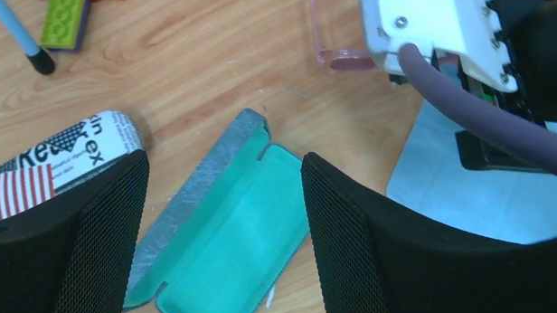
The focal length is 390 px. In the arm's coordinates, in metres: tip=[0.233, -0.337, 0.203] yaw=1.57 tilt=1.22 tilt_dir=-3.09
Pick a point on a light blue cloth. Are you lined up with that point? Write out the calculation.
Light blue cloth: at (522, 207)
Spot straight below the gripper: (255, 211)
Offset right in the picture ≈ 0.206 m
Offset up in the picture ≈ 0.004 m
Picture right, in the arm's axes = (cos(yaw), sin(yaw)) = (cos(1.57), sin(1.57)) = (0.001, 1.000)
Picture up, in the arm's axes = (-sin(yaw), cos(yaw)) = (-1.000, 0.001)
Move = offset right × picture right + offset up × picture up = 0.206 × (0.001, 1.000) + 0.004 × (-1.000, 0.001) = (-0.004, 0.206) m
Target = tip + move = (0.233, -0.337) + (-0.004, 0.206) = (0.229, -0.131) m
Length of the move = √((-0.004)² + 0.206²) = 0.206 m
Lined up (within 0.02 m)? 0.206 ≥ 0.02, so no
